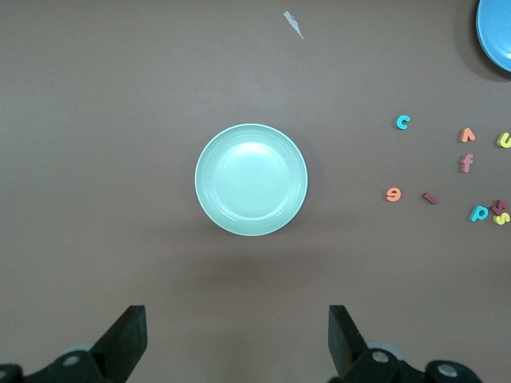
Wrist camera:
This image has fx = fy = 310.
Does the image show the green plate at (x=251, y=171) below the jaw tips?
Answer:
no
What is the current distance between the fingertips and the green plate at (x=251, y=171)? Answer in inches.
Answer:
16.0
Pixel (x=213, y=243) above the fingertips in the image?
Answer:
yes
